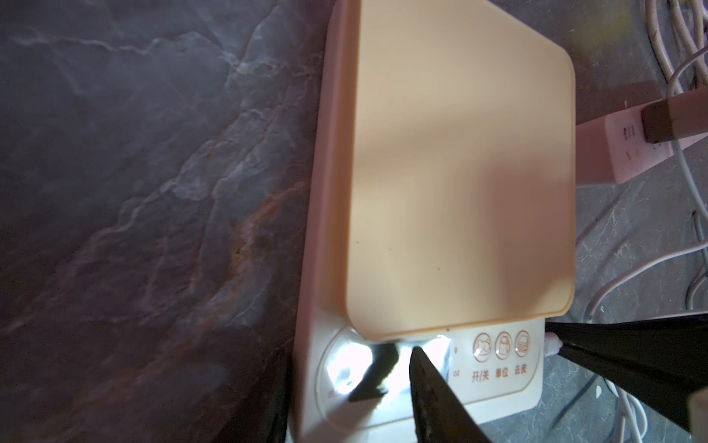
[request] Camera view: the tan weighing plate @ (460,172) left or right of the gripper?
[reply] right
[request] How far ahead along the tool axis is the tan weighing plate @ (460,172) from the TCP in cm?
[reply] 3.9 cm
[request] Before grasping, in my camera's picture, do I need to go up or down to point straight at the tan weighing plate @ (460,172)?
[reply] up
